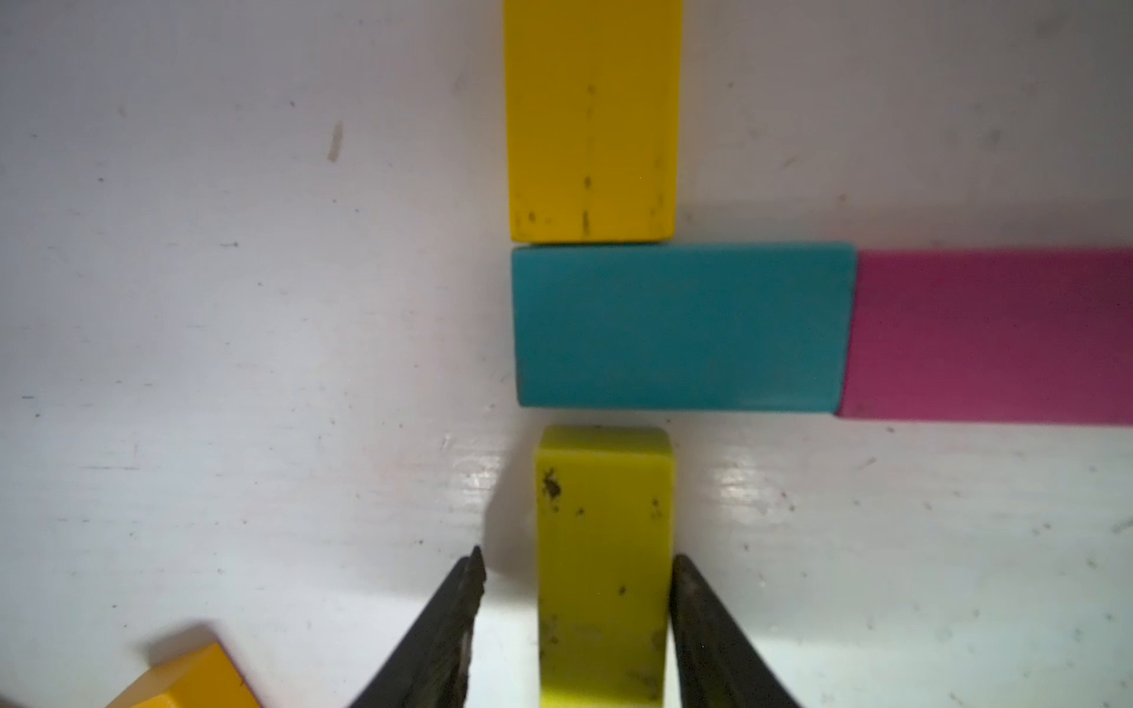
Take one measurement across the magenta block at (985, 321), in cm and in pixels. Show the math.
Real size: about 2.9 cm
Edge pixels: (985, 250), (985, 422)
Size in the image = 422 - 250 = 172 px
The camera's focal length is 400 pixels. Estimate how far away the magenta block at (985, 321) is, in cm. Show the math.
Depth = focal length * real size / size in the image = 400 * 2.9 / 172 = 6.7 cm
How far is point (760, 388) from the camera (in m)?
0.074
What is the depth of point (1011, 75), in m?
0.071
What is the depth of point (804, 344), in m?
0.072
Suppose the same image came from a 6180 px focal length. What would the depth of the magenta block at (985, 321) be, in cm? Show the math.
Depth = focal length * real size / size in the image = 6180 * 2.9 / 172 = 104.2 cm
